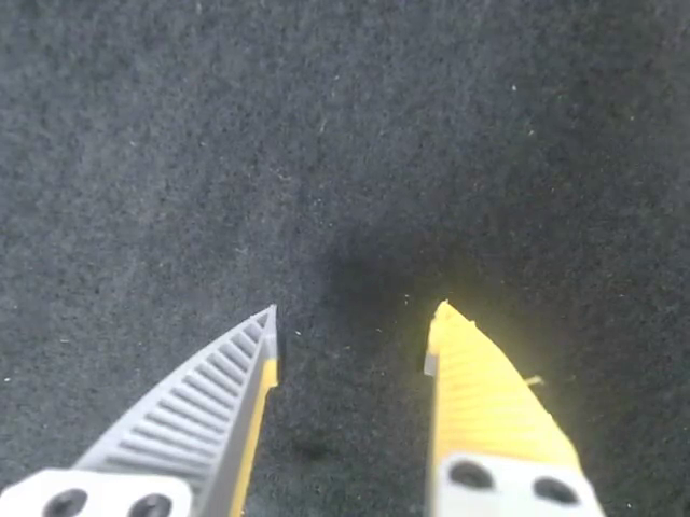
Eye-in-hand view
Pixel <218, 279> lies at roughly 143 millimetres from the camera.
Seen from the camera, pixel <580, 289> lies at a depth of 151 millimetres.
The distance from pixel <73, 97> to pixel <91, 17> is 20 millimetres.
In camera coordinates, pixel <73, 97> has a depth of 125 millimetres.
